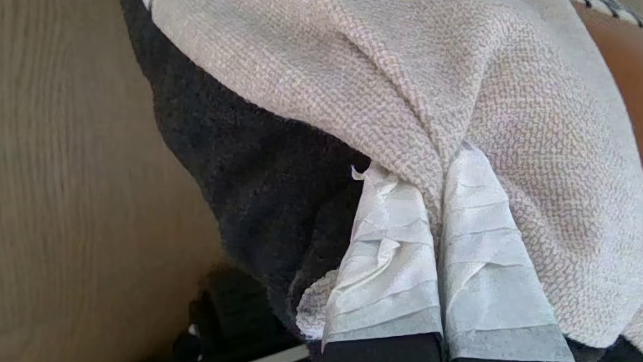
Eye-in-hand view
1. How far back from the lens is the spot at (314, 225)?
Estimated at 13.3 centimetres.
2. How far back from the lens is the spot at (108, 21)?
Estimated at 52.5 centimetres.
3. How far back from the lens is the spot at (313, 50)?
Estimated at 12.7 centimetres.
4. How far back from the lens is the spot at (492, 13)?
Estimated at 13.0 centimetres.
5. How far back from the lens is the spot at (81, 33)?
Estimated at 51.8 centimetres.
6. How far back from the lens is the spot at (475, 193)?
Estimated at 10.3 centimetres.
